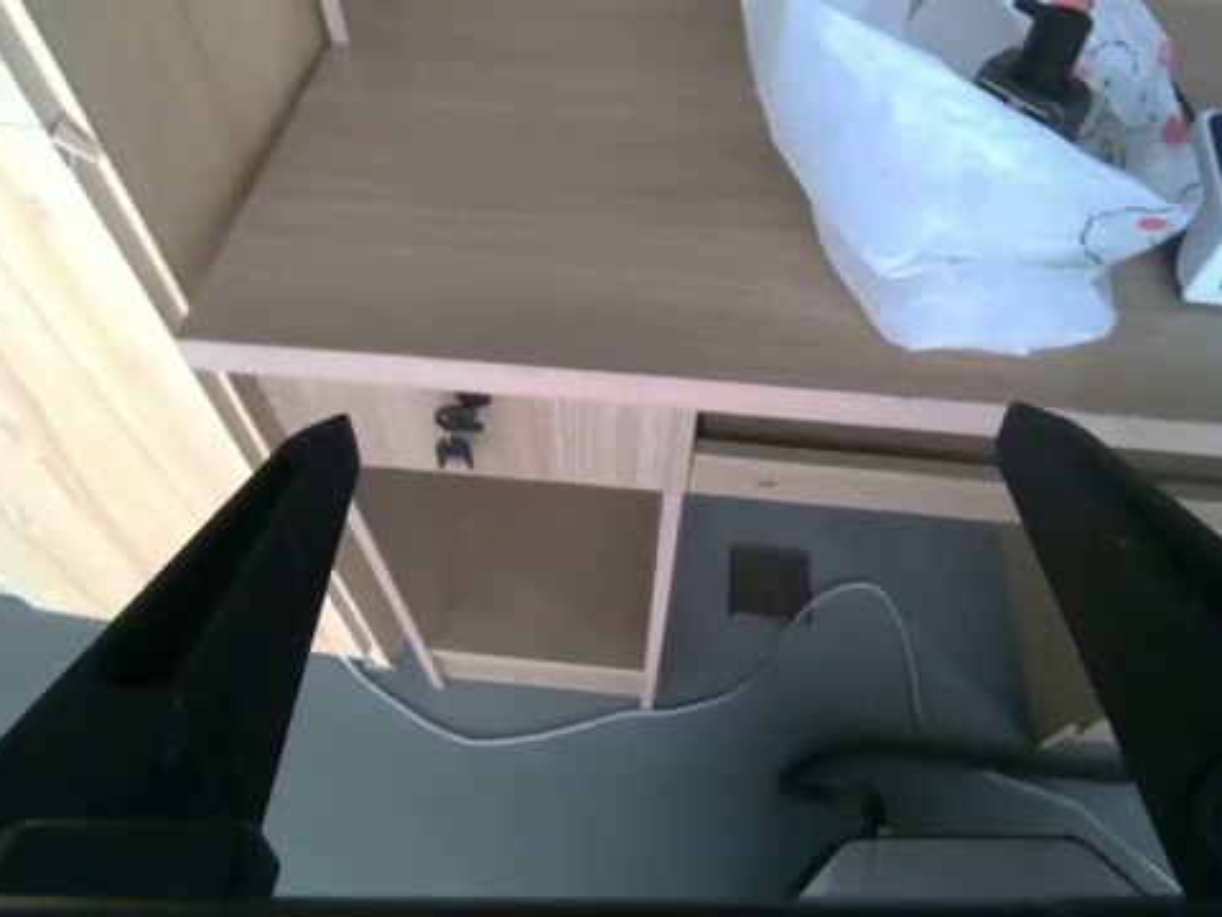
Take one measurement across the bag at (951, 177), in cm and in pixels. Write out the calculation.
Real size ≈ 23.5 cm
Endpoints: (798, 177), (1197, 177)
Size in pixels = 1197 − 798 = 399 px
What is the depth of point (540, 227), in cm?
56.2
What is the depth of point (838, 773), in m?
1.05
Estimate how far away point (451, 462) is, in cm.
57.1
